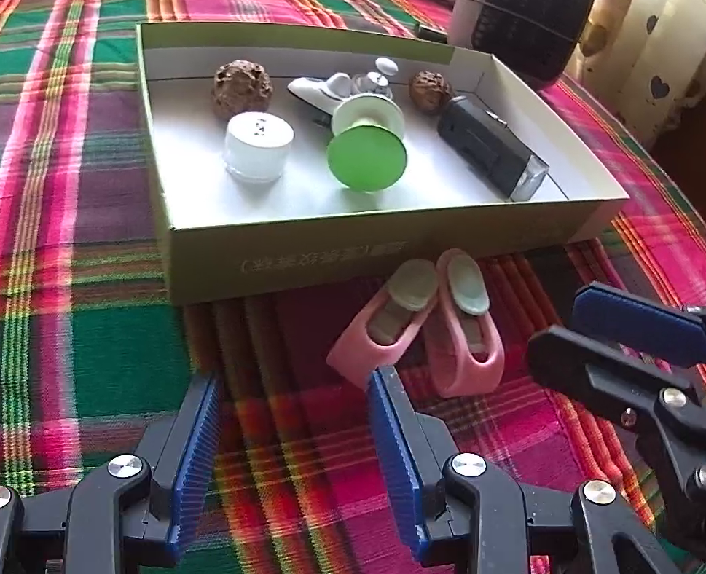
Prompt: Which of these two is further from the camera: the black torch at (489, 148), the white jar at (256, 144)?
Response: black torch

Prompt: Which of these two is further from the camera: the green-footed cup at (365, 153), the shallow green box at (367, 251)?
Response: green-footed cup

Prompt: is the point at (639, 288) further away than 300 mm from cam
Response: no

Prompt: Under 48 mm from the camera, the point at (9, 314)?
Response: no

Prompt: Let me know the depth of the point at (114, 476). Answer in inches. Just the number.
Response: 2.8

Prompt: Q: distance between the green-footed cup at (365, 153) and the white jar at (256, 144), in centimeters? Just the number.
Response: 4.5

